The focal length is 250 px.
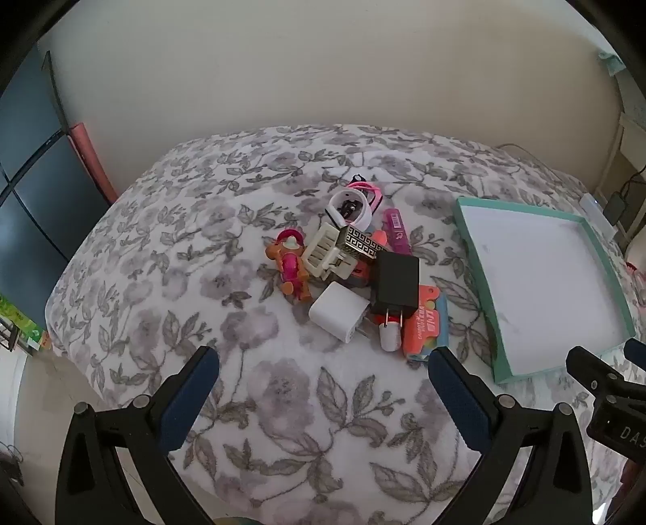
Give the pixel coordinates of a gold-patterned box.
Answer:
(359, 244)

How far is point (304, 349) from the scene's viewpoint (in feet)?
0.738

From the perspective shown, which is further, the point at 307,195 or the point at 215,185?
the point at 215,185

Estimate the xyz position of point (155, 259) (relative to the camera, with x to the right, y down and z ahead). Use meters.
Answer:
(-0.262, -0.028, 0.327)

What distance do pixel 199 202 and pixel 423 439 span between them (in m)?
0.477

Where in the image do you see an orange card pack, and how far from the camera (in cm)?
(426, 323), 20.2 cm

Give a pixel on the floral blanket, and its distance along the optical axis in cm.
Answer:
(282,404), 19.6 cm

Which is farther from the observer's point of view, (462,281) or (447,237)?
(447,237)

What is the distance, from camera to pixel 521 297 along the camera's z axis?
21.6cm

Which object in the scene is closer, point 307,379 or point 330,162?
point 307,379

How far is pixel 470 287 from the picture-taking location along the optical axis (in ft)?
0.781

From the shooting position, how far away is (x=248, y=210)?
0.349 m

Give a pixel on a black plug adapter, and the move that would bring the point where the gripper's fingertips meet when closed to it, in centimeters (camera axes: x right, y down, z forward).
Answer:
[395,284], offset (6.1, -2.9, 6.9)

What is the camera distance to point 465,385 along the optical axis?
7.3 cm

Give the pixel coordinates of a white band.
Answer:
(350, 207)

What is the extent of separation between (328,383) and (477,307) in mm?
170

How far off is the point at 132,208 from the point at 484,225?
0.710 metres

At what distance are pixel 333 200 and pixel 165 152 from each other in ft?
2.935

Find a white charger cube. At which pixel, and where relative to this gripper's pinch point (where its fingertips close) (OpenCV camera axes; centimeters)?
[338,312], offset (1.4, -0.4, 8.6)

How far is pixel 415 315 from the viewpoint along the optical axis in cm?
20.8

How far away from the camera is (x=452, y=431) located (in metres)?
0.160

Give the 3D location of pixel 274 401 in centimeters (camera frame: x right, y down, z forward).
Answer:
(-4.2, 10.9, 19.7)

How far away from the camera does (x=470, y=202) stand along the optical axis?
0.912ft
